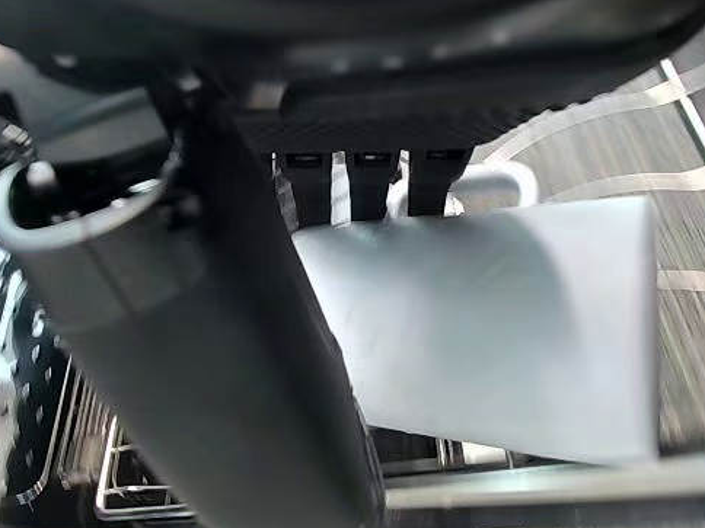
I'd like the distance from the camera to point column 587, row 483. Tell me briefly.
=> 9.2 centimeters from the camera.
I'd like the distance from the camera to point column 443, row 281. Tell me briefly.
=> 11.4 centimeters from the camera.
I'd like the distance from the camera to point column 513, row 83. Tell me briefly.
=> 5.7 centimeters from the camera.
